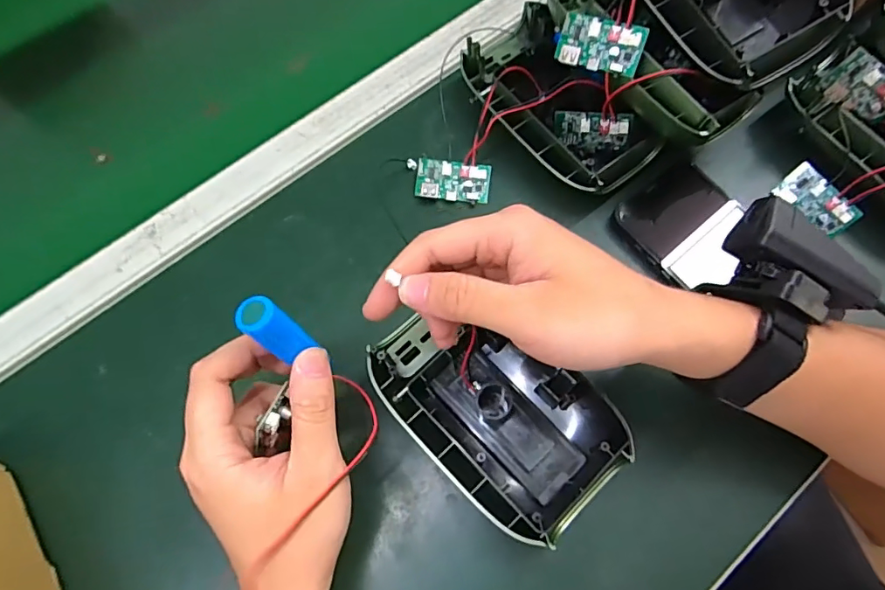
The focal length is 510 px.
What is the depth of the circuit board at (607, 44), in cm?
33.2
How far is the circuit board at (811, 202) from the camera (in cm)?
37.4
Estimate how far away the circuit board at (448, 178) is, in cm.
39.0
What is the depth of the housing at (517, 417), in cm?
32.0
